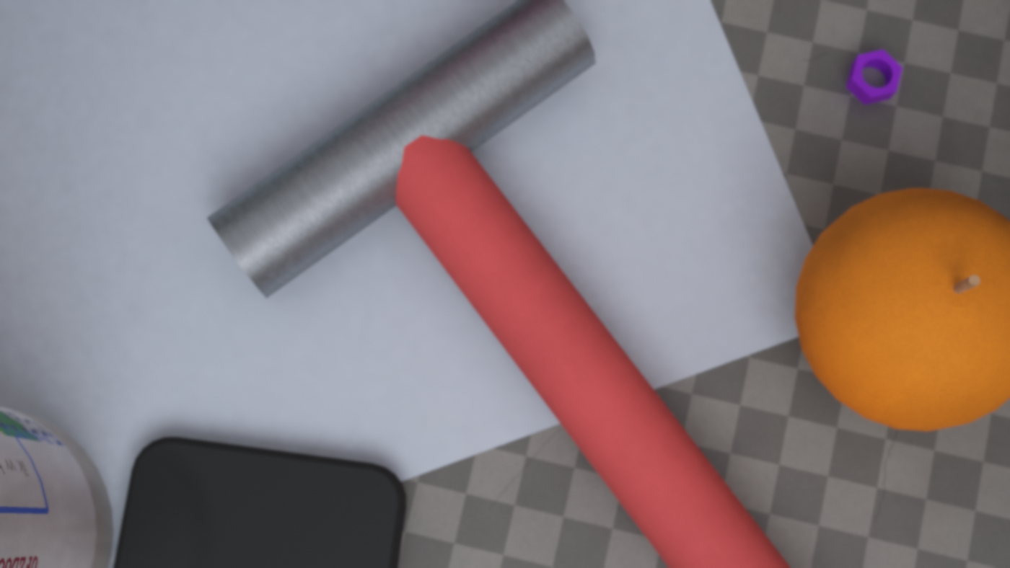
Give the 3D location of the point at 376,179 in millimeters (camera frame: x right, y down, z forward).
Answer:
(-34, -27, 330)

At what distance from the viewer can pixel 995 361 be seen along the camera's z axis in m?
0.294

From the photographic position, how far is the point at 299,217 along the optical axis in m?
0.326

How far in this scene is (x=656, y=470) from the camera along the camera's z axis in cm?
31.5

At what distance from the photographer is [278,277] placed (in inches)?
13.00

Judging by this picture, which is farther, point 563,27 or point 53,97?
point 53,97

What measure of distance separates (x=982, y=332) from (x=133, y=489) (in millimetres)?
215

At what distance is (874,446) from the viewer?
342mm

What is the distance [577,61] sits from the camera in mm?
341

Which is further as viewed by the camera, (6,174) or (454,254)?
(6,174)

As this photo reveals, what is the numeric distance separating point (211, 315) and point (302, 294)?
2.5cm

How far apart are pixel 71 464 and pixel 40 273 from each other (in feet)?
0.198

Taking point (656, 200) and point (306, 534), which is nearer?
point (306, 534)

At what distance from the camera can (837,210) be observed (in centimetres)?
35.4

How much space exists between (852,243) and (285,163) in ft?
0.481

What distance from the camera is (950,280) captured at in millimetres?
293

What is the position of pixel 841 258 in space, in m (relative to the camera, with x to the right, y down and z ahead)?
(0.081, -0.006, 0.305)

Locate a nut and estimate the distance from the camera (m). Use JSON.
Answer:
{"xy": [880, 64], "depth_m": 0.358}
